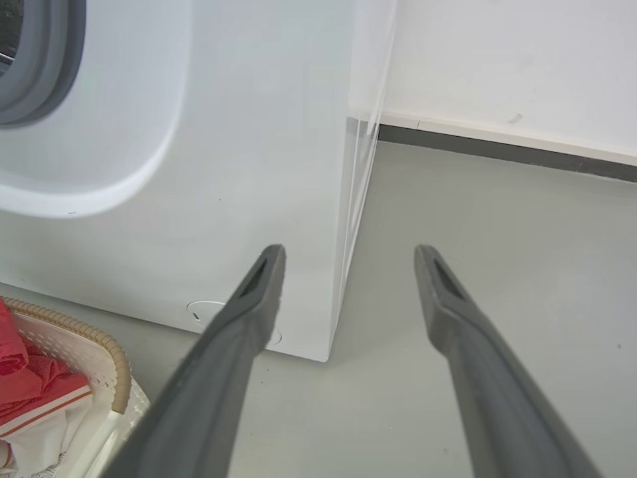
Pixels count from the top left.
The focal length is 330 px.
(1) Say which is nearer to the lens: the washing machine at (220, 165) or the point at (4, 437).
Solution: the washing machine at (220, 165)
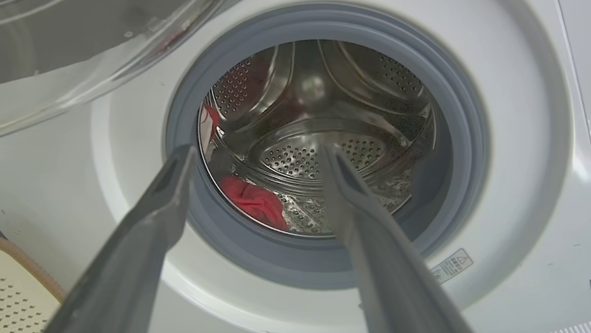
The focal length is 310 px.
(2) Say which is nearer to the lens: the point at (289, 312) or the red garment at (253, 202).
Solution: the point at (289, 312)
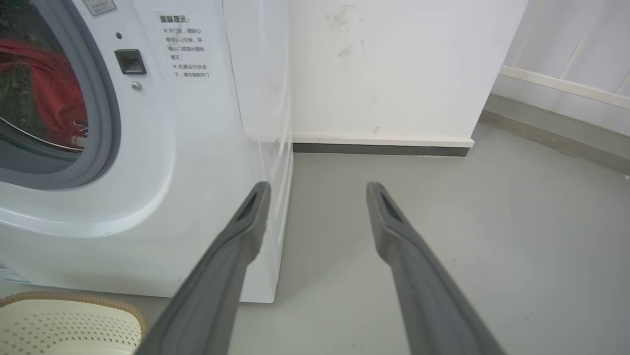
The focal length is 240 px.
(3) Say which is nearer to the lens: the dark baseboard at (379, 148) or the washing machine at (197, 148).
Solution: the washing machine
